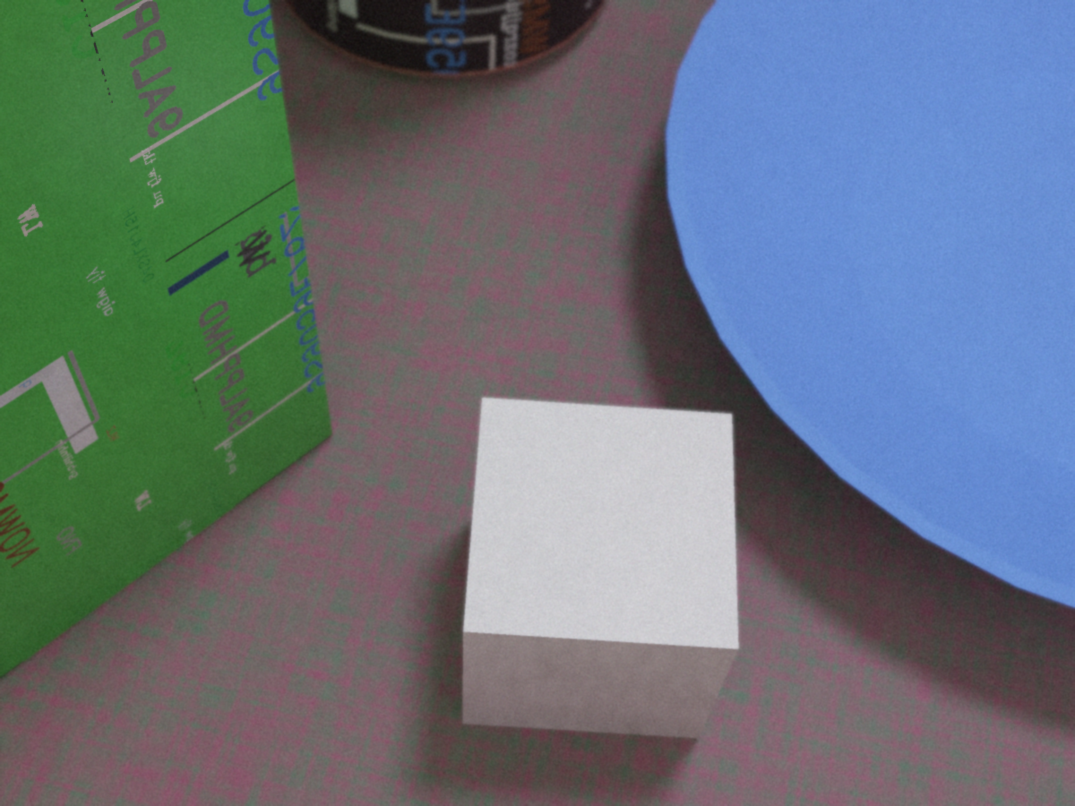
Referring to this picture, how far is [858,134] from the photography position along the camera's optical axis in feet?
0.922

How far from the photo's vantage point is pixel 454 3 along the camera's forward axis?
27.0cm

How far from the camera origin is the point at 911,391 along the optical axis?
24.9 cm

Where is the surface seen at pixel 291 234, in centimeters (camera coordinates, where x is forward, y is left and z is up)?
(19.6, 3.4, 2.3)

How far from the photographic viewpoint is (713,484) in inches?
7.97

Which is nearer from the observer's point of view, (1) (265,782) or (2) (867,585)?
(1) (265,782)

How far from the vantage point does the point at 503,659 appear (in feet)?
0.646

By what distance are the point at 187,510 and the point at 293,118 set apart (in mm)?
94

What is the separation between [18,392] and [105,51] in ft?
0.160

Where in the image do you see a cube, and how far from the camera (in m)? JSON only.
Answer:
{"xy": [600, 569], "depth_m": 0.195}

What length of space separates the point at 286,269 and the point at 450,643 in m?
0.067

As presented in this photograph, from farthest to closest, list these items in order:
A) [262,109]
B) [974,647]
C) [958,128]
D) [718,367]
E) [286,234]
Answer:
[958,128] > [718,367] > [974,647] > [286,234] > [262,109]

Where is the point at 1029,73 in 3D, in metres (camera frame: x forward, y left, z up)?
(0.295, -0.102, 0.068)

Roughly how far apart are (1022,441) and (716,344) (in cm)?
5.6

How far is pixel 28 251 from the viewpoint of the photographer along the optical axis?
6.34 inches

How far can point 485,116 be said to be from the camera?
0.287m

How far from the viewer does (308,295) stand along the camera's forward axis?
21.0 cm

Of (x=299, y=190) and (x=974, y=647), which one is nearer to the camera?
(x=974, y=647)
